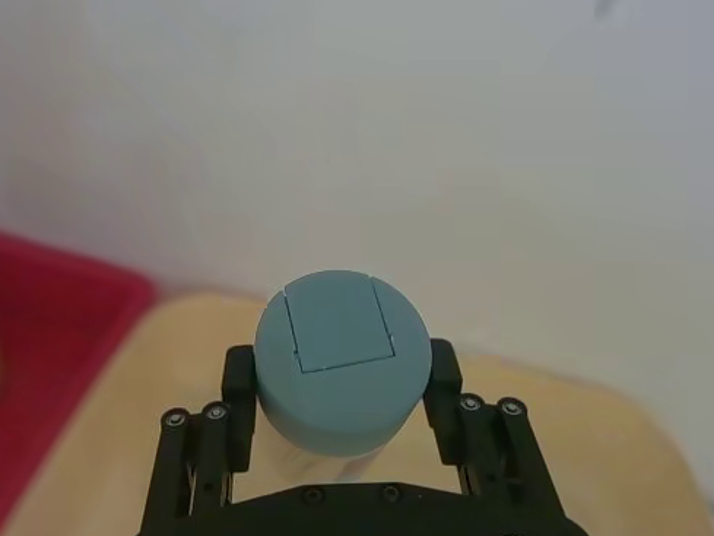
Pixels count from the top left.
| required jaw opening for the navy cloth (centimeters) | not in the image |
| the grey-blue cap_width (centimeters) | 4.9 |
